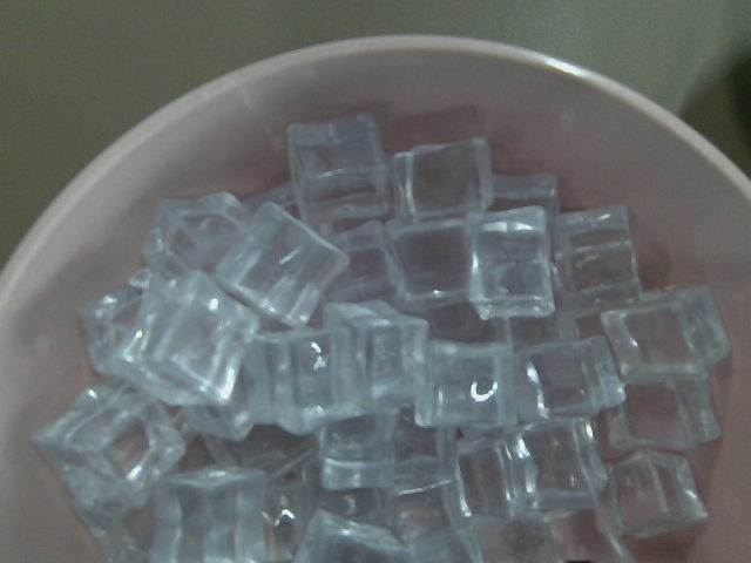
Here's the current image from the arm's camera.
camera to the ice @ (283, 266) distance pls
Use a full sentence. Relative to the camera, the ice @ (283, 266) sits at a depth of 14 centimeters.
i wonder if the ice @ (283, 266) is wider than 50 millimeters no
